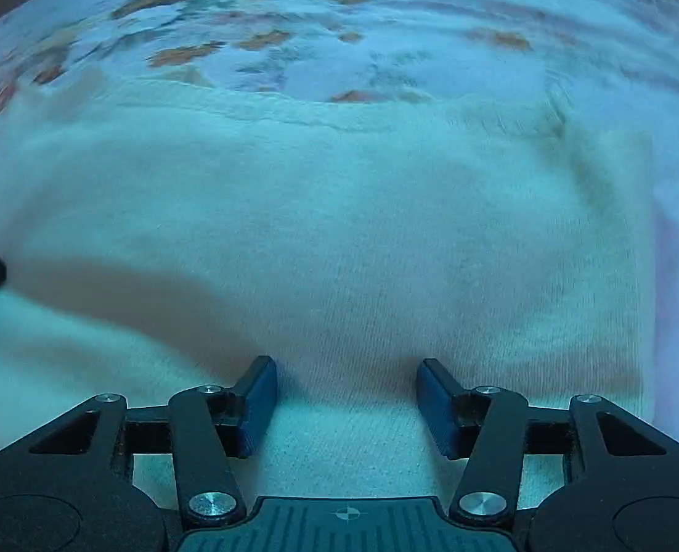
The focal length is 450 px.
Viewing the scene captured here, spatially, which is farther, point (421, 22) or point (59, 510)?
point (421, 22)

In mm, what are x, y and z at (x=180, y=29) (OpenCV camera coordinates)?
(-156, -237, 382)

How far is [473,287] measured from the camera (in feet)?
0.53

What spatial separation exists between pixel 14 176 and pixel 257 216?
0.553ft

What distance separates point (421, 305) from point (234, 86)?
214 mm

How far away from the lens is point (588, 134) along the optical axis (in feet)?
0.64

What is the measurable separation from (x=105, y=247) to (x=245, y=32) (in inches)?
10.47

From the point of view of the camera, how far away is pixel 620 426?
75mm

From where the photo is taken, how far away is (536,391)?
12.8 cm

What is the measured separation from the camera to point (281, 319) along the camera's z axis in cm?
16.2

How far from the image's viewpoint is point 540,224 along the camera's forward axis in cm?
17.2

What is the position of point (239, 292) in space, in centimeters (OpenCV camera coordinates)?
(-3.7, 0.6, 16.8)

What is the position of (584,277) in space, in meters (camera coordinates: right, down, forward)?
(0.090, 0.001, 0.154)

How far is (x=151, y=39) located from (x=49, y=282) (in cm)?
30.3

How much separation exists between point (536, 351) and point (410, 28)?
309mm

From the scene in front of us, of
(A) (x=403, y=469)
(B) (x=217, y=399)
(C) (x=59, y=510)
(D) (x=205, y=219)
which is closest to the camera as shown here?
(C) (x=59, y=510)

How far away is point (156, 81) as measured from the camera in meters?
0.28

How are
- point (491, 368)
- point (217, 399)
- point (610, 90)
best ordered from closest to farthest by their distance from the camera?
point (217, 399), point (491, 368), point (610, 90)

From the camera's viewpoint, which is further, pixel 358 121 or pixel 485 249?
pixel 358 121

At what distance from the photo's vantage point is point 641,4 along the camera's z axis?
0.44m

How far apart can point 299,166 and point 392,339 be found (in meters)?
0.10

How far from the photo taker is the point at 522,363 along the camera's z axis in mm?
138

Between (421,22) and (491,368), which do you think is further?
(421,22)
